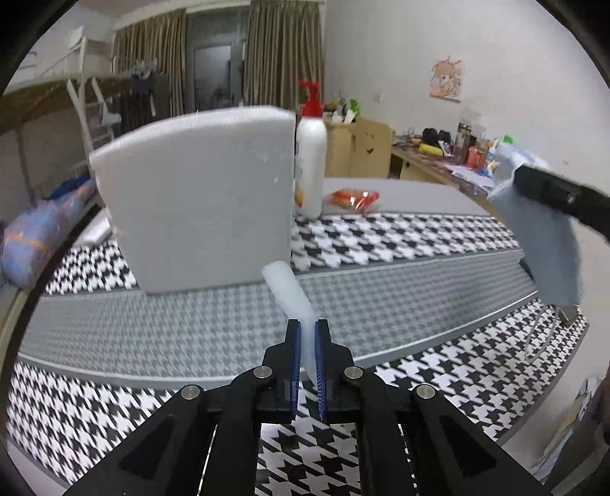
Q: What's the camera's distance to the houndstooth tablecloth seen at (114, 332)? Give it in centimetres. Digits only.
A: 17.2
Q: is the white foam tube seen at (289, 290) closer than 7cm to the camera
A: Nope.
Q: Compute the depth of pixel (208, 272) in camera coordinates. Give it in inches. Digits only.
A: 8.4
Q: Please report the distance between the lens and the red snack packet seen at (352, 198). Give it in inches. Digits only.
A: 14.4
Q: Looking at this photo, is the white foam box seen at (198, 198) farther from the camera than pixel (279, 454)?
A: Yep.
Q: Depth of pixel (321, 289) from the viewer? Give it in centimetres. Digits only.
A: 23.8
